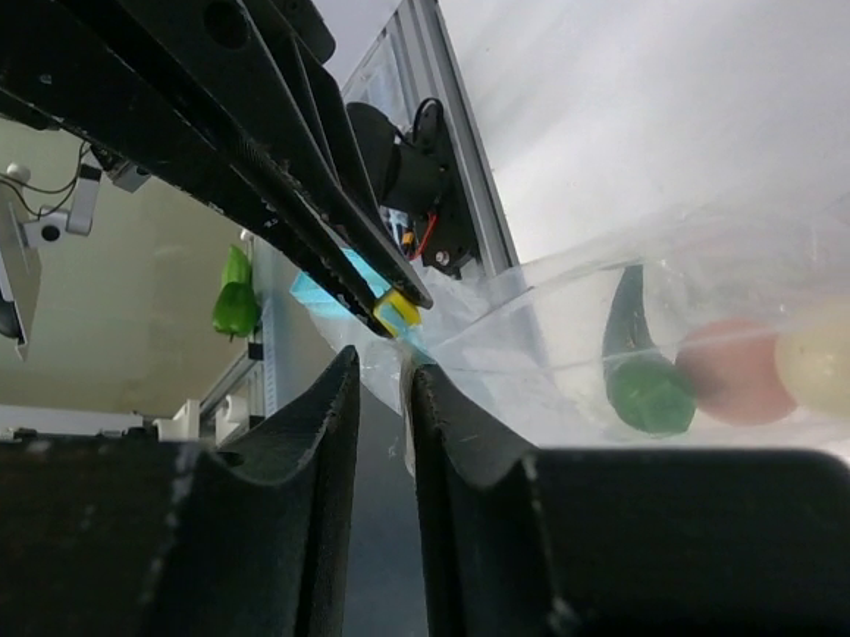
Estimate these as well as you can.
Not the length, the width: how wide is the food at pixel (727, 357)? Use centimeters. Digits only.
4.3
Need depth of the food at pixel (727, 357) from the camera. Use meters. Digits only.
0.316
